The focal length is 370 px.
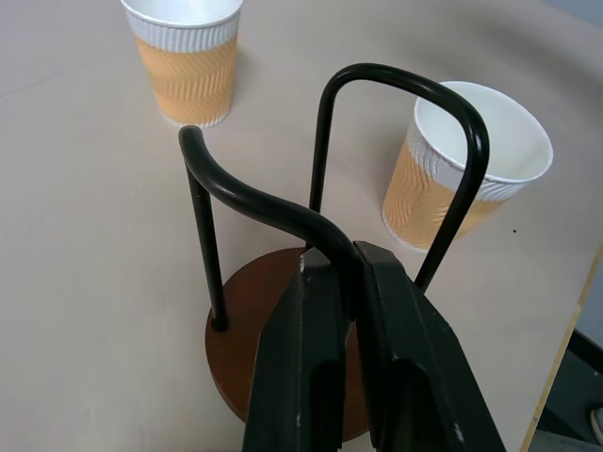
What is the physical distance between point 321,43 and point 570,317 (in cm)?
30.5

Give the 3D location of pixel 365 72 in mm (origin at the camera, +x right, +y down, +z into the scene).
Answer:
(21, -52, 123)

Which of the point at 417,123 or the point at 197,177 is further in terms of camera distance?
the point at 417,123

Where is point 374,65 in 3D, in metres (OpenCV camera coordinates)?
(0.024, -0.053, 0.121)

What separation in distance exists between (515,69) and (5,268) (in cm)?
46.6

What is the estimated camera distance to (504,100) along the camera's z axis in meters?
0.209

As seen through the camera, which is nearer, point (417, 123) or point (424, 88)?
point (424, 88)

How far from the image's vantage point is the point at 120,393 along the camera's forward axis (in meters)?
0.173

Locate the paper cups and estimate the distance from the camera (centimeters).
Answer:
(192, 57), 22.9 centimeters

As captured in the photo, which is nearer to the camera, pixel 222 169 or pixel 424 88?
pixel 222 169

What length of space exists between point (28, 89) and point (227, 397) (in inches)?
10.64

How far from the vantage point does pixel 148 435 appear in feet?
0.543

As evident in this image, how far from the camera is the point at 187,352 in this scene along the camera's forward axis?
186 millimetres

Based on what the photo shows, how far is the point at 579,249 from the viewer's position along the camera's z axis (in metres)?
0.261

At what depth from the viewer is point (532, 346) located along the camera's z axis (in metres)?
0.216

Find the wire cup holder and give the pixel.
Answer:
[283, 319]

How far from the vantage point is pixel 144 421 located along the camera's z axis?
168 mm

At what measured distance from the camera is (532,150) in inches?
7.82

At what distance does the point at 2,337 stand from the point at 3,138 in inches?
5.59
